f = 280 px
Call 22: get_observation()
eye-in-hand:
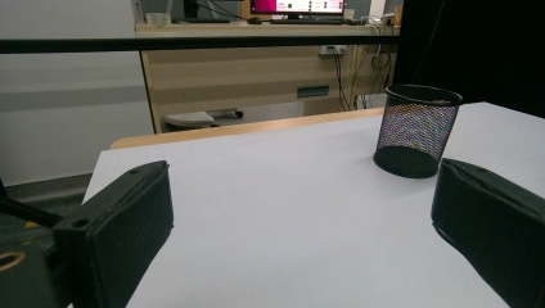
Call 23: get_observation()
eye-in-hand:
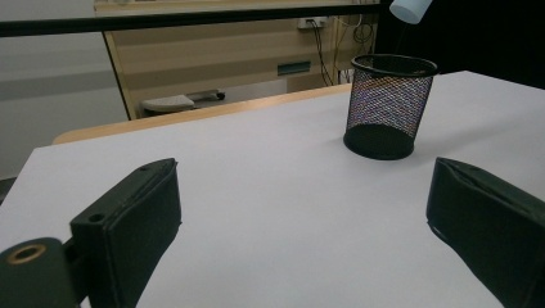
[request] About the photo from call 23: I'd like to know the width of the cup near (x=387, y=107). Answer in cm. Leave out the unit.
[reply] 7.7
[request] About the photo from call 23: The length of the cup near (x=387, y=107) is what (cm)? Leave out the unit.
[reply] 12.5
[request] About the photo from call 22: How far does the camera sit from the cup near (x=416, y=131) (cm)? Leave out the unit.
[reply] 32.6
